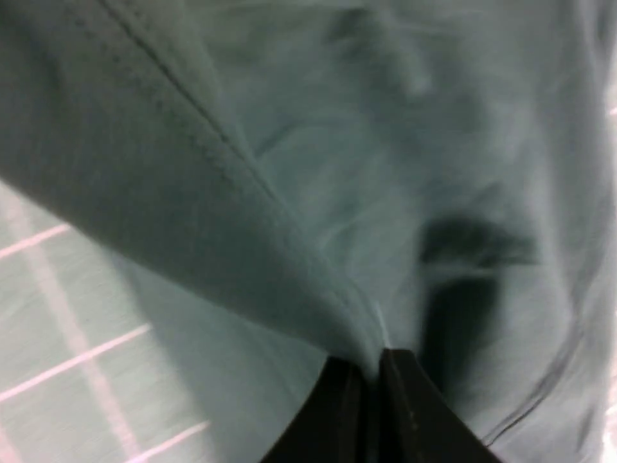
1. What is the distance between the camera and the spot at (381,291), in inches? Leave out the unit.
9.9
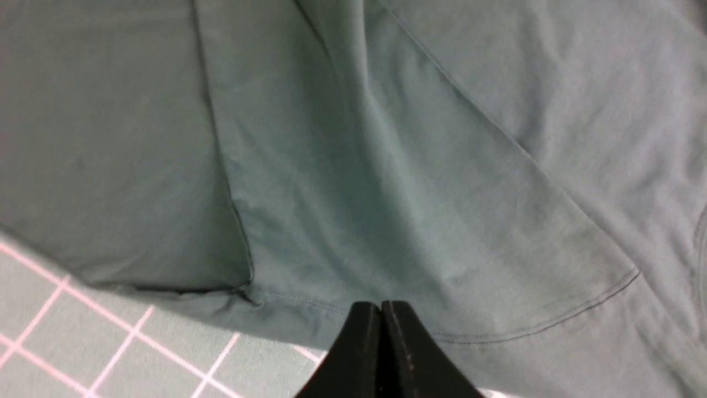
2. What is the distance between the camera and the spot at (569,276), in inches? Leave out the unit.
11.8
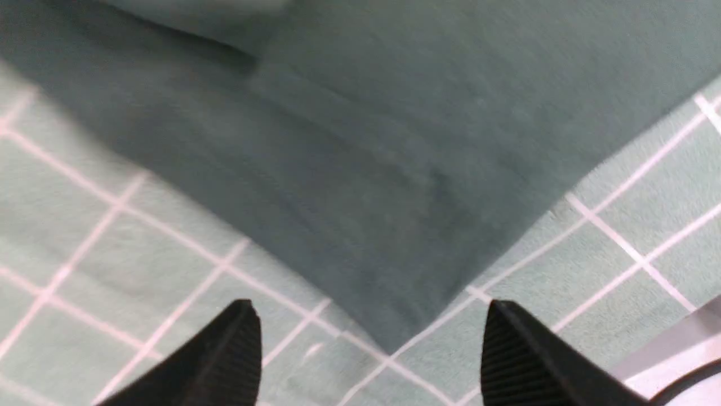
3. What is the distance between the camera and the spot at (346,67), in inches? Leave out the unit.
5.7
